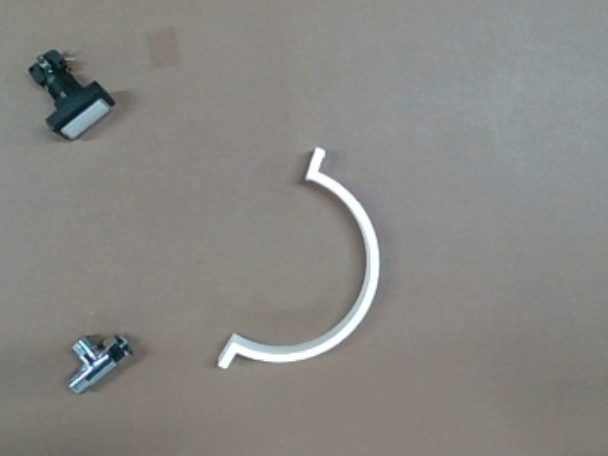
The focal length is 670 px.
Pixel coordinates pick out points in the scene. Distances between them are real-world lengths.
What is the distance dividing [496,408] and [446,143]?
23.1 centimetres

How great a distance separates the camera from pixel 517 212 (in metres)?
0.572

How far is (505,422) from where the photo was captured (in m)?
0.576

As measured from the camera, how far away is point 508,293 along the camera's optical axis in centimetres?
57.3

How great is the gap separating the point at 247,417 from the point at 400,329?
0.495 ft

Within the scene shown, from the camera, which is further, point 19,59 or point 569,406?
point 569,406

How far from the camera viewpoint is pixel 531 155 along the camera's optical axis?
1.877 ft

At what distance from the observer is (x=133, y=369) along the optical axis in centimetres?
55.1

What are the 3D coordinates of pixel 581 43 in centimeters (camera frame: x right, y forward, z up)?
(22.5, 57.3, 14.8)

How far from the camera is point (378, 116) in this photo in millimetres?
562

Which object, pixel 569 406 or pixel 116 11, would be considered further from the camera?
pixel 569 406

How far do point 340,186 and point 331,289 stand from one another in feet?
0.283

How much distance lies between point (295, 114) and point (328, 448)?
0.284 m

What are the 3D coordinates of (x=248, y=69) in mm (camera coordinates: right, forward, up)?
(-45, 553, 127)

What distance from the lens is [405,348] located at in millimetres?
568

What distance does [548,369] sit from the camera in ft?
1.895

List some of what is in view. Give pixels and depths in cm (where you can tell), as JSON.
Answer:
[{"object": "metal fitting", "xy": [95, 363], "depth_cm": 53.4}, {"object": "white half ring", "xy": [372, 257]}]

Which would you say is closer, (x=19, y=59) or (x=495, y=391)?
(x=19, y=59)
